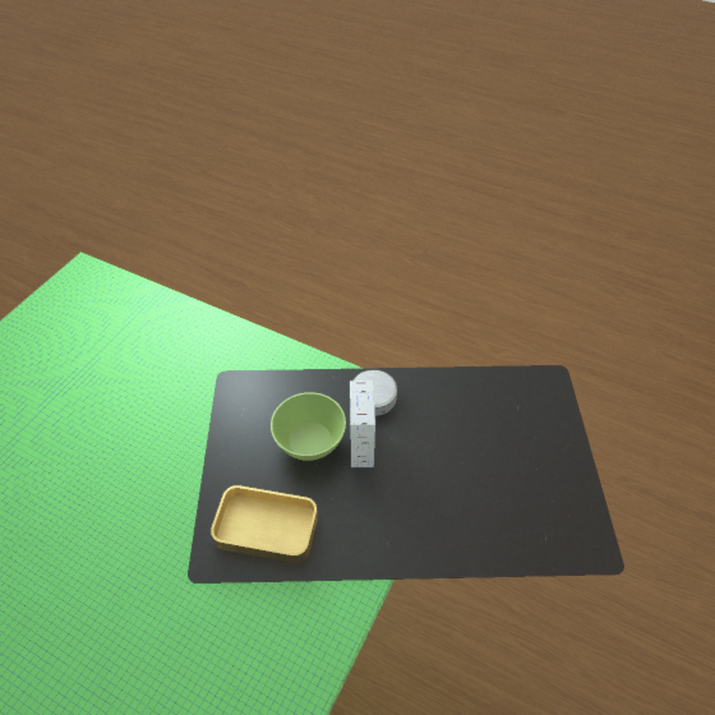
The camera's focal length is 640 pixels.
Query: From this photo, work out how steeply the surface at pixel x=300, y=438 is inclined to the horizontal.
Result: Approx. 0 degrees
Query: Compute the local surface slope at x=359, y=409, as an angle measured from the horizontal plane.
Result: Approx. 0 degrees
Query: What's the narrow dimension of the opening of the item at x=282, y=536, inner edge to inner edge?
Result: Approx. 9 cm
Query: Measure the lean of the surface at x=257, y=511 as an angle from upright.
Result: Approx. 90 degrees
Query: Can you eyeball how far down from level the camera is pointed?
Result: Approx. 51 degrees
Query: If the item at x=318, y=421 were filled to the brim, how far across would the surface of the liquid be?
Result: Approx. 12 cm
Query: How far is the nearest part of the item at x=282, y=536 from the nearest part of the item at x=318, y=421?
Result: Approx. 6 cm
